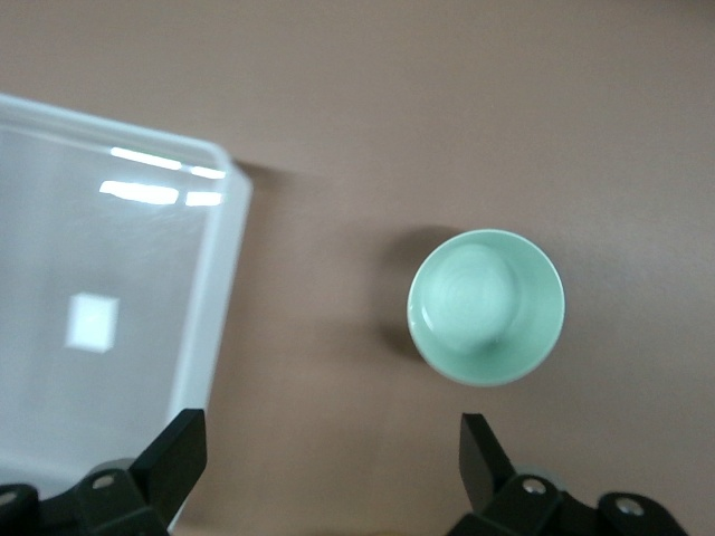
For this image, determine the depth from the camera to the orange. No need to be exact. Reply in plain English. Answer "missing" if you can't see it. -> missing
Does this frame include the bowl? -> yes
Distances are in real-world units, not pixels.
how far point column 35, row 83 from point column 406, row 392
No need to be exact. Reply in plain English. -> I get 402 millimetres.
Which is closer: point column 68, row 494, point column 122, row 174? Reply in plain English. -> Point column 68, row 494 is closer.
